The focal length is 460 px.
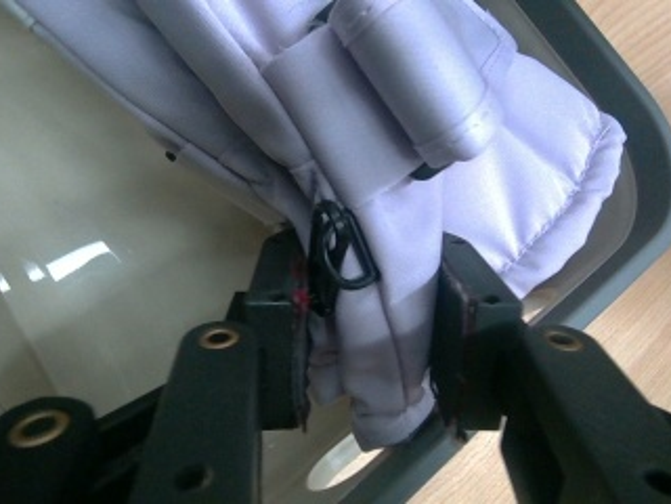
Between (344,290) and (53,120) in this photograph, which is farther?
(53,120)

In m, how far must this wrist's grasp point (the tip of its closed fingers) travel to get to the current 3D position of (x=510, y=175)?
0.04

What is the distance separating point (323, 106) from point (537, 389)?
0.184 feet

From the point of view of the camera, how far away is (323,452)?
161 mm

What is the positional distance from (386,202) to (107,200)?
123 mm

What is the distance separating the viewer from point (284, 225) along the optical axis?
10.6cm

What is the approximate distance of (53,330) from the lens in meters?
0.15

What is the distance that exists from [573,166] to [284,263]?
8.1 cm

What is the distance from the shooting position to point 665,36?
0.30m

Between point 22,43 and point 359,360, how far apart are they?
7.24 inches

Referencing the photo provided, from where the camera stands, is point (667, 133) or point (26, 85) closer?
point (667, 133)

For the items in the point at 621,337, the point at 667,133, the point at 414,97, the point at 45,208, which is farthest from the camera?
the point at 621,337

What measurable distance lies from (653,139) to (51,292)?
0.645 feet

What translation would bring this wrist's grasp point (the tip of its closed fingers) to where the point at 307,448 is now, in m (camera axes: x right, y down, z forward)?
(-0.017, 0.063, 0.048)

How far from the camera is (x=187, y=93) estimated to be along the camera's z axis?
0.289 feet

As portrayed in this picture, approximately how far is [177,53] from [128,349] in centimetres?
10.6

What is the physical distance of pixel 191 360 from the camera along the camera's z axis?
6.5 centimetres

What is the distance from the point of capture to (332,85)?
78 mm

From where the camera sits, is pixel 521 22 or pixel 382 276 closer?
pixel 382 276

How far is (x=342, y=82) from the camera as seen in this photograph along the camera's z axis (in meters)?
0.08

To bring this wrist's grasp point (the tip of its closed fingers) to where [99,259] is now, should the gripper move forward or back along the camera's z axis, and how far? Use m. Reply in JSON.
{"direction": "forward", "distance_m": 0.045}

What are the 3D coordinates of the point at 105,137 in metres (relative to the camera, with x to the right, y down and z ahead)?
(-0.089, -0.044, 0.172)

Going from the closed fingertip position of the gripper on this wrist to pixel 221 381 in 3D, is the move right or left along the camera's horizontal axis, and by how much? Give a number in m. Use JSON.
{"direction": "left", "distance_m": 0.022}

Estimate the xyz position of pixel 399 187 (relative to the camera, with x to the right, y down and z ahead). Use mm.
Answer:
(12, -12, 87)

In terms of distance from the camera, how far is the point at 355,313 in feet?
0.29

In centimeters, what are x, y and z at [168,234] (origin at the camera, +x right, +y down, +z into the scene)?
(-6.3, -0.7, 16.8)

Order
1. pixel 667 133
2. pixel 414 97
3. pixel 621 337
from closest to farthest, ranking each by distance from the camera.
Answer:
pixel 414 97
pixel 667 133
pixel 621 337
